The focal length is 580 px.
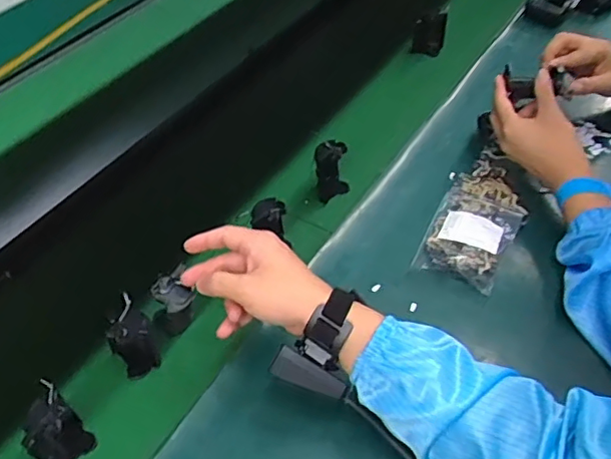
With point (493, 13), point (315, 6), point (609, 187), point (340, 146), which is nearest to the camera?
point (609, 187)

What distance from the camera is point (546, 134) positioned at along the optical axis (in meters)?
0.69

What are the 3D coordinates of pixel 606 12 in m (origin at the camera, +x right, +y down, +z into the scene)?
(0.502, -0.361, 0.970)

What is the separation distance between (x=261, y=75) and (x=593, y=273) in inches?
39.12

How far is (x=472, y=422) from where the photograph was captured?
45.9cm

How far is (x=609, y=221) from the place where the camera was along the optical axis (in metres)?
0.60

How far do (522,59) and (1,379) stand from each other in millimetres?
848

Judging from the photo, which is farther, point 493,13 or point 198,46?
point 198,46

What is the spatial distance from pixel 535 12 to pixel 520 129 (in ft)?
1.21

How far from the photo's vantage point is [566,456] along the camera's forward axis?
1.378 ft

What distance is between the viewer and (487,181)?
73.9cm

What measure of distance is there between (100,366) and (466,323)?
38.7cm

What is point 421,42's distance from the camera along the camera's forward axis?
0.93 m

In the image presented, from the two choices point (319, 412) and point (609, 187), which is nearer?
point (319, 412)

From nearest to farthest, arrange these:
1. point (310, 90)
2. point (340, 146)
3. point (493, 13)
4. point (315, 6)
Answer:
point (340, 146) < point (493, 13) < point (315, 6) < point (310, 90)

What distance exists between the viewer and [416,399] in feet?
1.53

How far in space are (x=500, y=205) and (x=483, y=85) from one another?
0.787ft

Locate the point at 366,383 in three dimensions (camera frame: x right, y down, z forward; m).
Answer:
(0.051, 0.130, 0.494)

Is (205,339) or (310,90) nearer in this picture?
(205,339)

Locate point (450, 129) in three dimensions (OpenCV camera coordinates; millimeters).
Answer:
(200, -138, 805)

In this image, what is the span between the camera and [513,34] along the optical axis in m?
0.94

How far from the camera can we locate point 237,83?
1387 mm

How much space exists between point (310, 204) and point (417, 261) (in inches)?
6.41
